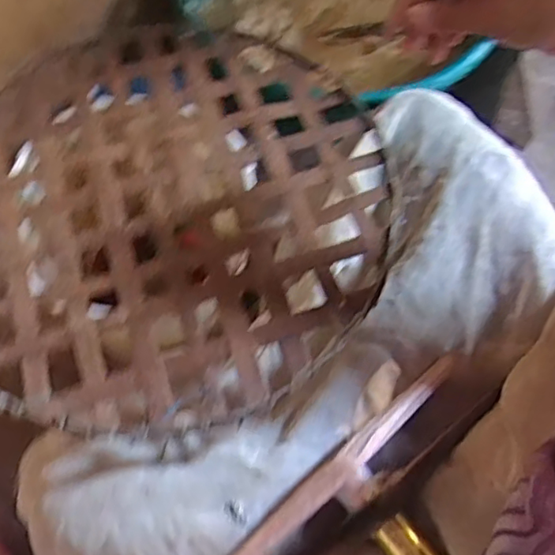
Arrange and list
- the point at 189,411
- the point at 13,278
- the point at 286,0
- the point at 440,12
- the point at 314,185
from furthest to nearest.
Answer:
the point at 286,0 > the point at 314,185 > the point at 13,278 > the point at 189,411 > the point at 440,12

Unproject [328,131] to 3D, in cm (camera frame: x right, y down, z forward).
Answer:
(5.0, -13.9, 57.5)

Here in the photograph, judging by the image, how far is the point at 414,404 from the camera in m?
0.480

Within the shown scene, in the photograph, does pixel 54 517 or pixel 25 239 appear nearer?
pixel 54 517

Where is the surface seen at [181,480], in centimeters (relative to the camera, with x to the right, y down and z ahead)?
(-7.7, 16.4, 45.5)

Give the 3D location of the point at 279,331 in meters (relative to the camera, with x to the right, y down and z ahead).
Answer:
(0.001, 0.046, 0.485)

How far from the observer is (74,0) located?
76.2cm

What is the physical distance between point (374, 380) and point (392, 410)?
4.3 centimetres

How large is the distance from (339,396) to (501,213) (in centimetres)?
23.6

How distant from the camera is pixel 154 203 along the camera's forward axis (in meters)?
0.532

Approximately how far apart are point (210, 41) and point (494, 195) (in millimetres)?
329

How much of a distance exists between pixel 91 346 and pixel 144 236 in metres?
0.109

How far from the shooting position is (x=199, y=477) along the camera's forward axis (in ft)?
1.506

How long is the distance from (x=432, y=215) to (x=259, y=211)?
0.577ft

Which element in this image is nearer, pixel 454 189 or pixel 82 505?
pixel 82 505

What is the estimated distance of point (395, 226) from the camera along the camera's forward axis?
0.527m

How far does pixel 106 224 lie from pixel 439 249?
309 mm

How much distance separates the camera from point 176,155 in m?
0.556

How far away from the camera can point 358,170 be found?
1.834 feet

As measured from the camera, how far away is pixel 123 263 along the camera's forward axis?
0.510 meters

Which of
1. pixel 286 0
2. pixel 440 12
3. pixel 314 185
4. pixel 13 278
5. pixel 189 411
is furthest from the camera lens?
pixel 286 0

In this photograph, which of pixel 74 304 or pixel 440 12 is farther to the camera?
pixel 74 304

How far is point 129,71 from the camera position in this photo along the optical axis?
1.993 ft
